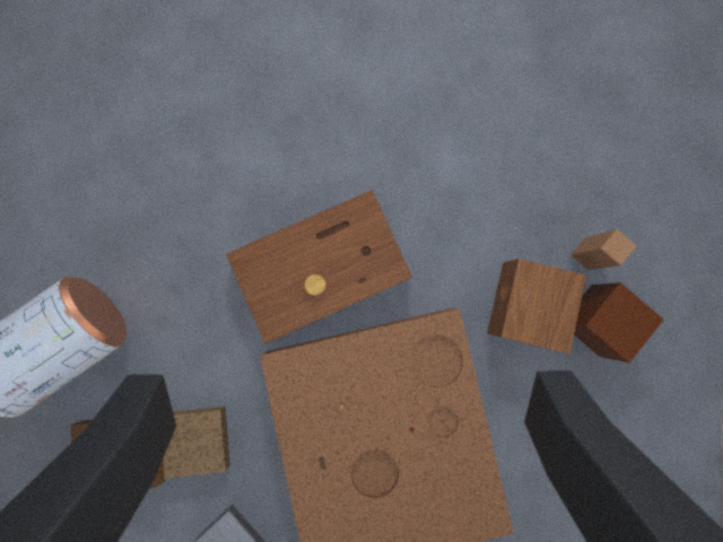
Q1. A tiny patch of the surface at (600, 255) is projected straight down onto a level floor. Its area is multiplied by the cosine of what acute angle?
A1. 89°.

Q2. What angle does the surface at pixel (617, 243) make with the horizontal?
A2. 0°.

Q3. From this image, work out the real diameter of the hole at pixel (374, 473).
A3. 4 cm.

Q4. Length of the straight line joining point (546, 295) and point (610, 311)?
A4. 6 cm.

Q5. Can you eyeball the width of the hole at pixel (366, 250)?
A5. 1 cm.

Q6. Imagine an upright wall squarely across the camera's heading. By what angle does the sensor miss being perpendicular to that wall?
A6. 4°.

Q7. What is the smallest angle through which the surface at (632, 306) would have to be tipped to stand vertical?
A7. 90°.

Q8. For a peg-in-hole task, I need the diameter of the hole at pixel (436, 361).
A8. 5 cm.

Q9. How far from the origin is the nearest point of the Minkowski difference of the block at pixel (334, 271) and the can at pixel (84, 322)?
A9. 11 cm.

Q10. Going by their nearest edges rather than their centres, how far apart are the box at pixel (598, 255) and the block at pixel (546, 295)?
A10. 2 cm.

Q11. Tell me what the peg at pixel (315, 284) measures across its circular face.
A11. 2 cm.

